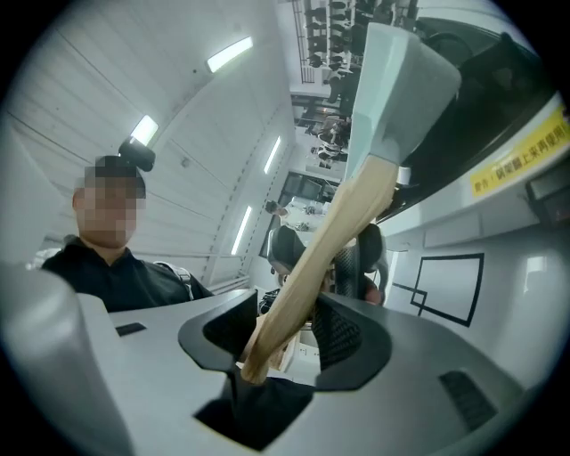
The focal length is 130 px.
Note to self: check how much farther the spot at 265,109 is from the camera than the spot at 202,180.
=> The range offset of the spot at 265,109 beyond the spot at 202,180 is 2.8 feet.
